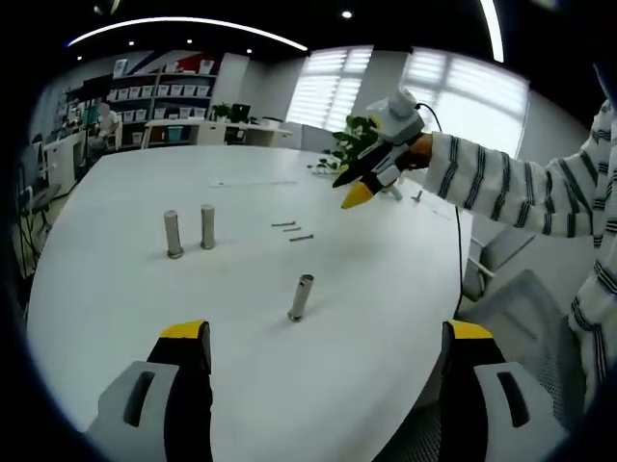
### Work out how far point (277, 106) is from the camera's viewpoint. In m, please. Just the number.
4.06

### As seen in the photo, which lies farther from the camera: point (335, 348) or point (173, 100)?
point (173, 100)

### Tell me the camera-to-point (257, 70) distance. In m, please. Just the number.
4.02

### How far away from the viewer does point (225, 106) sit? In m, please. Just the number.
2.48

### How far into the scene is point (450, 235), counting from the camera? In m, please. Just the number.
0.70

